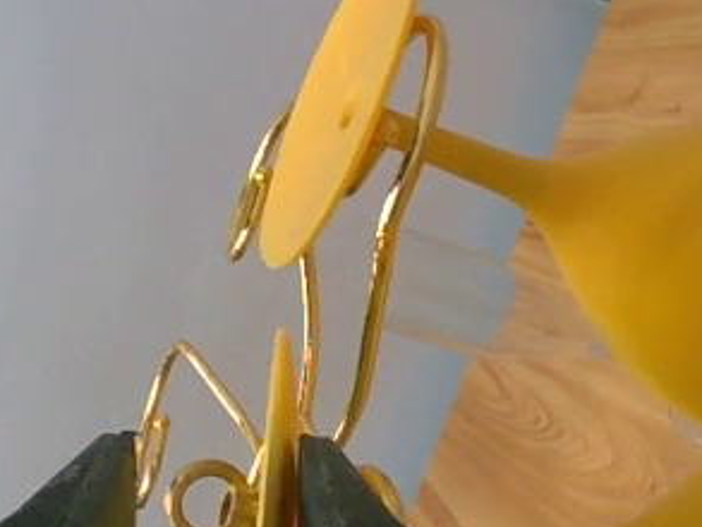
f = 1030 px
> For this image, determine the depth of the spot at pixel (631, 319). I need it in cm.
The camera is 23.4 cm from the spot at pixel (631, 319).
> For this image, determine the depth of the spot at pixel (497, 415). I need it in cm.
The camera is 82.0 cm from the spot at pixel (497, 415).
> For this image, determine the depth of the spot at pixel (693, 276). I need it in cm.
The camera is 22.6 cm from the spot at pixel (693, 276).
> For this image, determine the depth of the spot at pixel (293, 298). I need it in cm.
The camera is 90.1 cm from the spot at pixel (293, 298).
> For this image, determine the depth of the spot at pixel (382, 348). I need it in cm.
The camera is 92.2 cm from the spot at pixel (382, 348).
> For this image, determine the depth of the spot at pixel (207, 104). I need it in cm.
The camera is 85.2 cm from the spot at pixel (207, 104).
